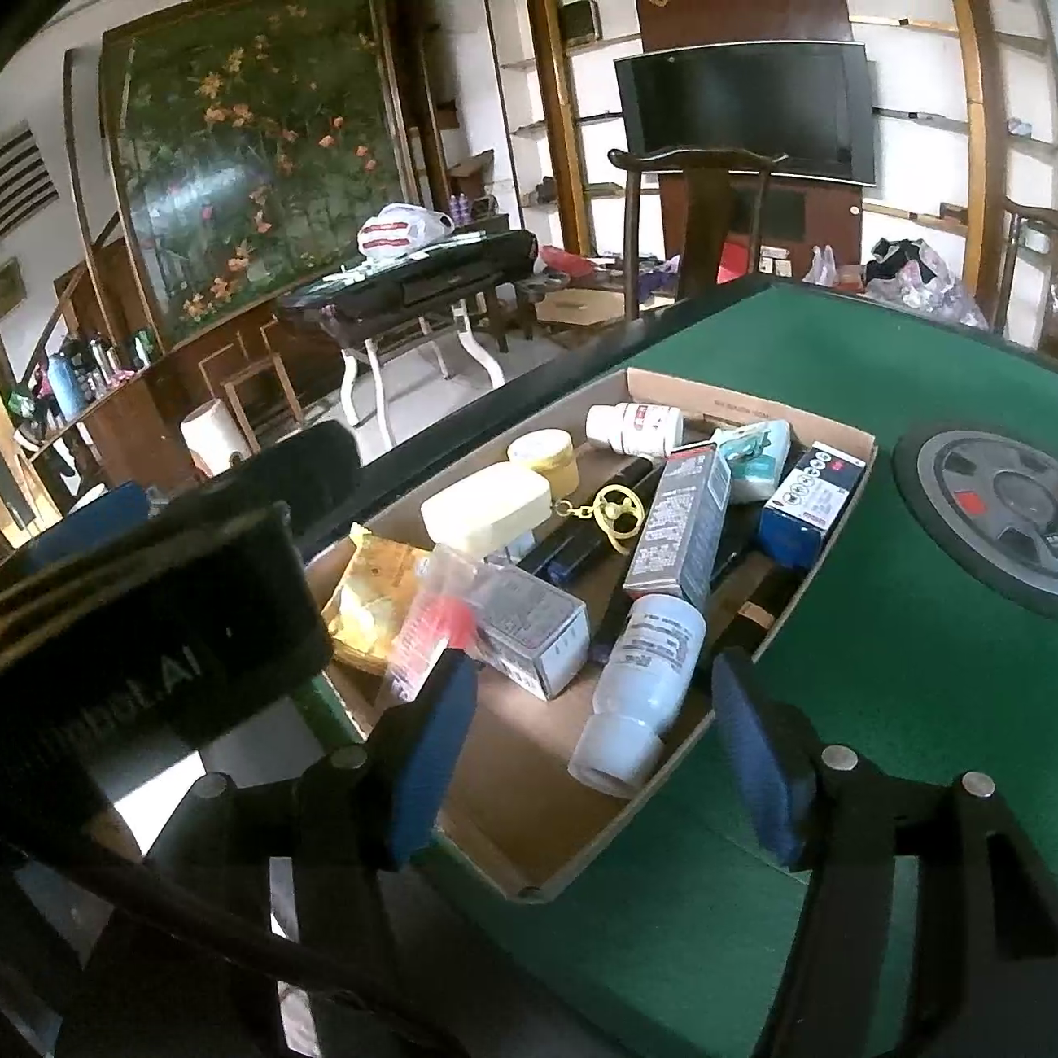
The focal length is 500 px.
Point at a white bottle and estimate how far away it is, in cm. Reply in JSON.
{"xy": [641, 684], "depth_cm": 16.6}
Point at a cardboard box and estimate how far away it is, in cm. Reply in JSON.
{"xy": [515, 817], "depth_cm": 16.3}
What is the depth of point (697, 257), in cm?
90.0
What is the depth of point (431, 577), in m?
0.20
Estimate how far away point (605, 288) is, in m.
2.14
